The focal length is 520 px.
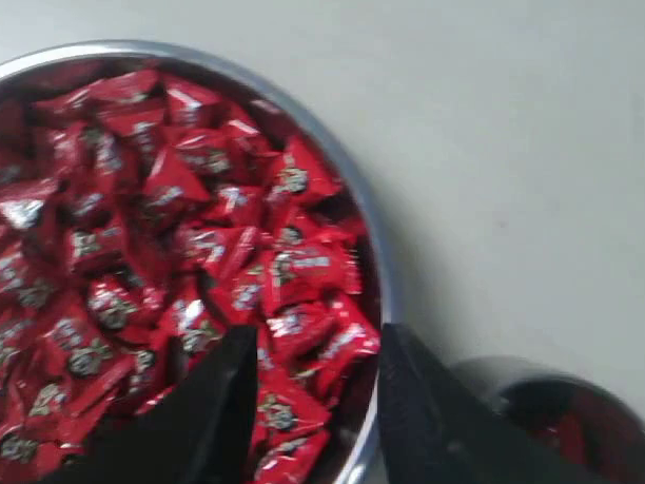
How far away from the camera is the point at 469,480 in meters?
0.06

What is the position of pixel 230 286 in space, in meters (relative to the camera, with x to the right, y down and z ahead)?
(-0.040, 0.019, 0.225)

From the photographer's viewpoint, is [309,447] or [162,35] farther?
[162,35]

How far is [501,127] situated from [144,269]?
183 mm

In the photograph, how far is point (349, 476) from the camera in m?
0.19

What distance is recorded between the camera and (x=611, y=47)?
269mm

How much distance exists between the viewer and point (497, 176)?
255mm

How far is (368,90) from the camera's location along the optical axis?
0.869ft

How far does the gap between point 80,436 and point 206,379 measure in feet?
0.46

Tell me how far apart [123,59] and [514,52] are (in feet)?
0.63

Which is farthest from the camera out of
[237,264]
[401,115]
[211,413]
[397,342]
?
[401,115]

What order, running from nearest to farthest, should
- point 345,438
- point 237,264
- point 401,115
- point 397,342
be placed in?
point 397,342 < point 345,438 < point 237,264 < point 401,115

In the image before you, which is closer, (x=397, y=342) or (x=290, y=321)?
(x=397, y=342)

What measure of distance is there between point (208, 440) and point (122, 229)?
0.578 ft

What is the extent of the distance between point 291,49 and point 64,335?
0.570 ft

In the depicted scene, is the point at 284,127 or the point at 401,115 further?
the point at 401,115

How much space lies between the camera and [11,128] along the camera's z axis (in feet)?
0.75

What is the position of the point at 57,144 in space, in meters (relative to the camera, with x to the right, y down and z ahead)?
(-0.121, -0.045, 0.238)

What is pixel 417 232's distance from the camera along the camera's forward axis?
0.25m

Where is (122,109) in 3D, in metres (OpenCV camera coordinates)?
(-0.089, -0.059, 0.230)

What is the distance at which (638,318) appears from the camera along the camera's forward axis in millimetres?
241

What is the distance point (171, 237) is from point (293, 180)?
6.1cm

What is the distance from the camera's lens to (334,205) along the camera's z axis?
0.23 m
